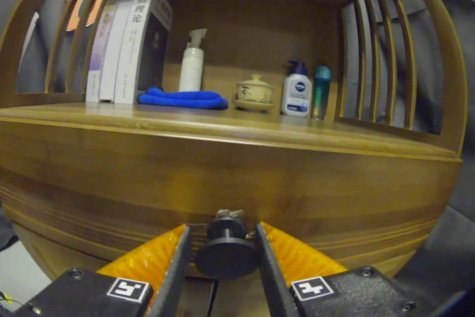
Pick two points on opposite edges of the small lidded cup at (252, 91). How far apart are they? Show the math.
Physical span ~ 7.1 cm
Opposite edges: (236, 90), (273, 94)
Span in pixels = sqrt((273 - 236)**2 + (94 - 90)**2) = 37 px
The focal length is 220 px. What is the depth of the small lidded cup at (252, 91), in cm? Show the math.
Depth = focal length * physical span / span in pixels = 220 * 7.1 / 37 = 42.2 cm
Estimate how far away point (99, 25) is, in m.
0.276
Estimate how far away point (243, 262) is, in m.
0.106
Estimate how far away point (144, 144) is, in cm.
12.1
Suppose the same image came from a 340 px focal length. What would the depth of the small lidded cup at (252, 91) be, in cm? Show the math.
Depth = focal length * physical span / span in pixels = 340 * 7.1 / 37 = 65.2 cm
